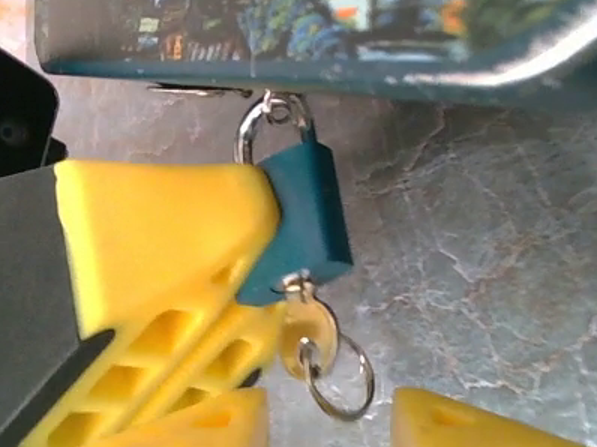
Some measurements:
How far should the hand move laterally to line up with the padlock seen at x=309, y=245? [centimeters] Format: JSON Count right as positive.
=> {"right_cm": -0.4}
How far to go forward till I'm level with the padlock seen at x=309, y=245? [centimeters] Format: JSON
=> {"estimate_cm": 1.9}
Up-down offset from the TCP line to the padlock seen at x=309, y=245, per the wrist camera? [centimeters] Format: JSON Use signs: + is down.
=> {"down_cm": -2.0}
